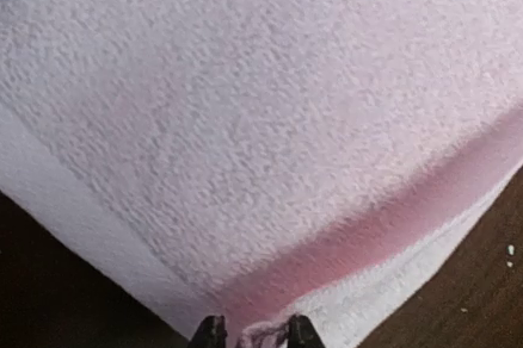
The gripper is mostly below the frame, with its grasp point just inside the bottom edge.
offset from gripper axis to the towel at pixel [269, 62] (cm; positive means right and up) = +0, +6
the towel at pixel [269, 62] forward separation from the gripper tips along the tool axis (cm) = 4
